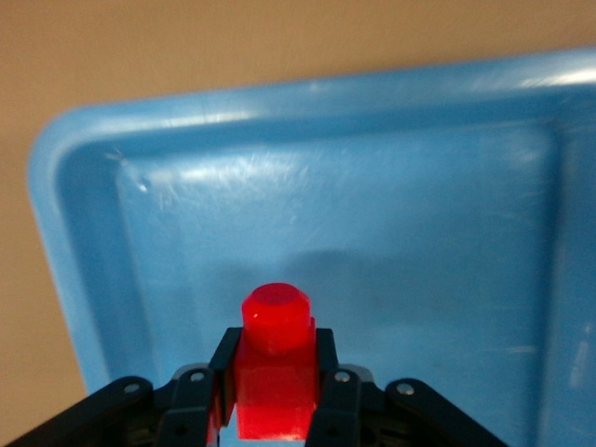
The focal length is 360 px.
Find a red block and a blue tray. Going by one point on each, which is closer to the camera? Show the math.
Red block: at (276, 373), depth ≈ 12.9 cm
Blue tray: at (372, 186), depth ≈ 17.0 cm
Depths: 12.9 < 17.0
Closer: red block
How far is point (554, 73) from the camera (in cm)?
12.6
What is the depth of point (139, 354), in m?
0.197
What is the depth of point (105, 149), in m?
0.159
